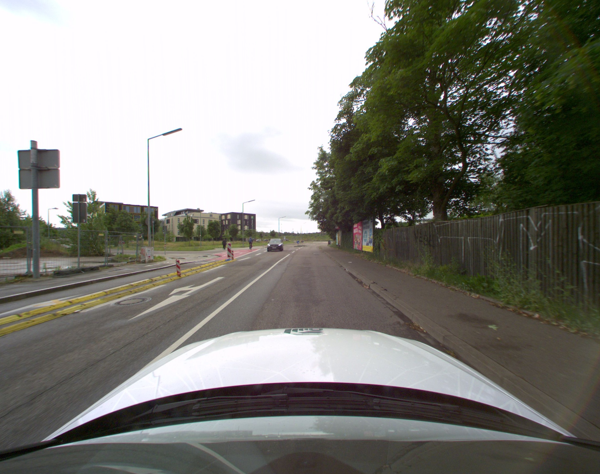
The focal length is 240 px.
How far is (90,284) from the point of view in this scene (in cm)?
872

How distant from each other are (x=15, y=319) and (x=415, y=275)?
1049 centimetres

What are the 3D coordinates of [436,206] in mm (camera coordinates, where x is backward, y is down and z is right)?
(-10321, -1287, 5938)

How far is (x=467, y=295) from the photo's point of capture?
18.4ft

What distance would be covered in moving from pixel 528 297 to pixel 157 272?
13.2 m

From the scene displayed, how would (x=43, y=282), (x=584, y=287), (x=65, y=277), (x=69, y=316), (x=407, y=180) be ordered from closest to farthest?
(x=584, y=287), (x=69, y=316), (x=407, y=180), (x=43, y=282), (x=65, y=277)

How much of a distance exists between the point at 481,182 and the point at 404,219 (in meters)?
9.55

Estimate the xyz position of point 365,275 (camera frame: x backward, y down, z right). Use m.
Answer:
(-8.86, 1.44, 2.47)

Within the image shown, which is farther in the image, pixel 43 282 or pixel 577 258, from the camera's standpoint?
pixel 43 282

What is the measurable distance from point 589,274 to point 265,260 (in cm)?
1379

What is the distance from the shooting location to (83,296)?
682cm

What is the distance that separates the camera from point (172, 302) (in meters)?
5.83

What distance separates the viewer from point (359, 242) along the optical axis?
70.9 ft

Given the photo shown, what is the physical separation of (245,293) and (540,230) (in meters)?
6.92

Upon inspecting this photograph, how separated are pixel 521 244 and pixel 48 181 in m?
15.3

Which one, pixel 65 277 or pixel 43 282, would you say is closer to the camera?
pixel 43 282

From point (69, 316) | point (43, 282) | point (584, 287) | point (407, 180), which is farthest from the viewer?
point (43, 282)

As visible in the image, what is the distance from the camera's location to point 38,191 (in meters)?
9.00

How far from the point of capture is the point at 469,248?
696 cm

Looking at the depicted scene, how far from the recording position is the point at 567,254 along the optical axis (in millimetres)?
4342

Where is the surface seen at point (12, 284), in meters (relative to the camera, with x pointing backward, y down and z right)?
(-8.28, 1.62, -10.04)

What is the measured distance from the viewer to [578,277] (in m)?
4.16

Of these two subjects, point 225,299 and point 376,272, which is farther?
point 376,272
